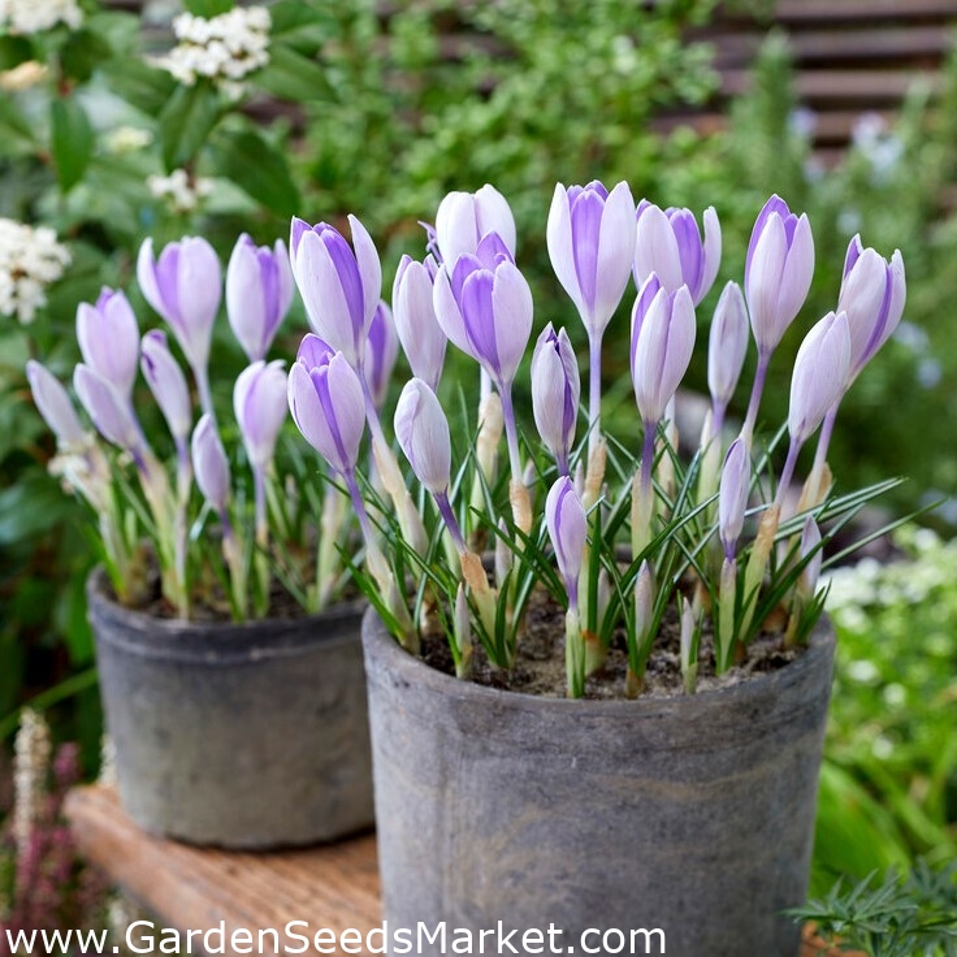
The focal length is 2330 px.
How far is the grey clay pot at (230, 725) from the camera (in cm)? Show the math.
Edge pixels: (102, 709), (367, 709)
True size ≈ 11.0 cm
Size in pixels = 367 - 102 = 265 px
Distance from the camera = focal length × true size / size in pixels = 2330 × 11.0 / 265 = 96.7 cm
